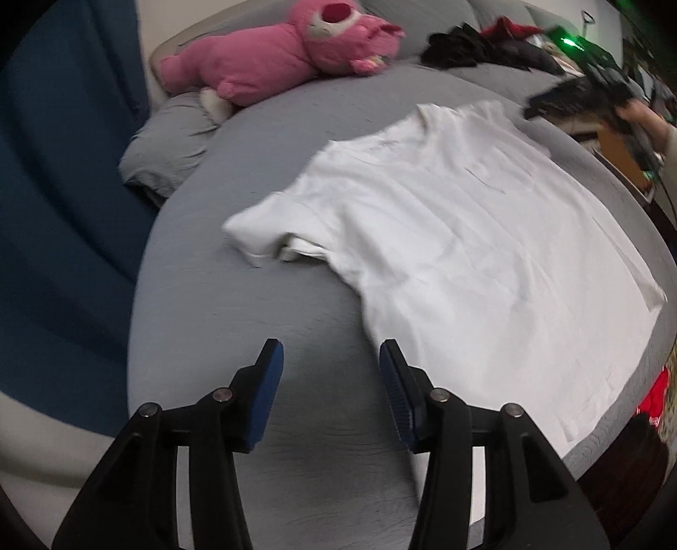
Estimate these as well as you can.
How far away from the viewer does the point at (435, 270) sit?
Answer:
Roughly 7.8 in.
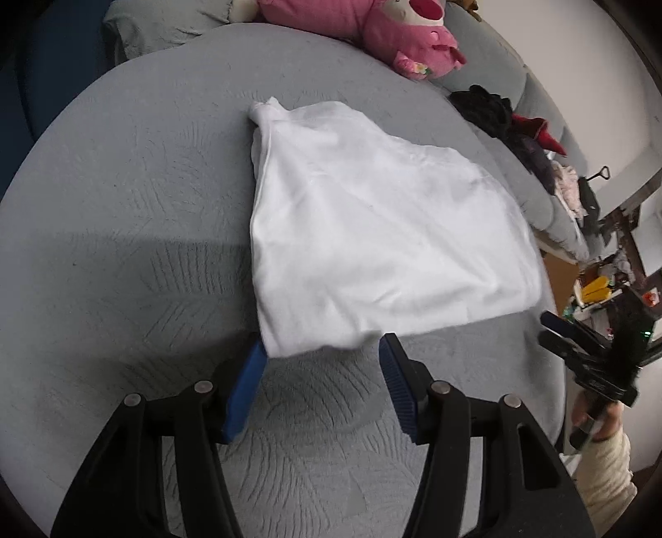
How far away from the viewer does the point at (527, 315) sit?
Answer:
Roughly 8.7 in.
